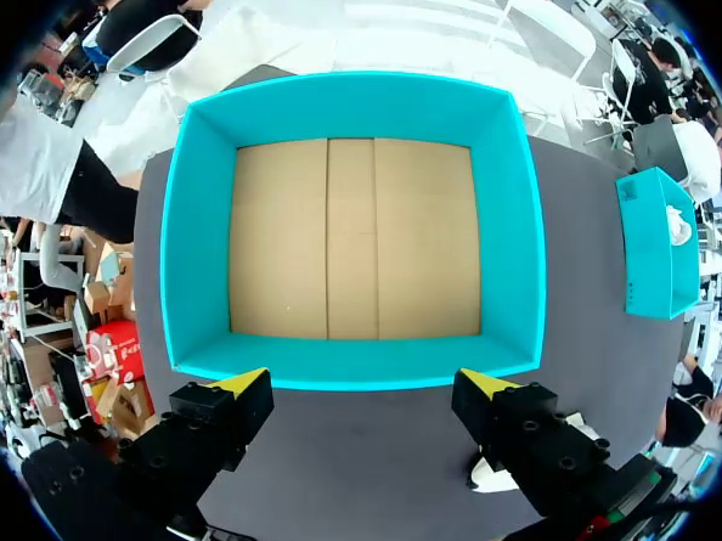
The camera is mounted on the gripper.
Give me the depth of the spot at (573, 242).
0.337 metres.
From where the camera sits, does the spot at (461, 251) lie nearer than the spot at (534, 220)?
No.
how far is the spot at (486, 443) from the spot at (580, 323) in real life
0.446 metres.
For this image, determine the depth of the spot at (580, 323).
0.334 metres.
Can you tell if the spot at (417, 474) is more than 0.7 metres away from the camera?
No.
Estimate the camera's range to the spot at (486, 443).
0.067 metres.
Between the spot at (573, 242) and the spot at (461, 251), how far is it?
0.237 metres.
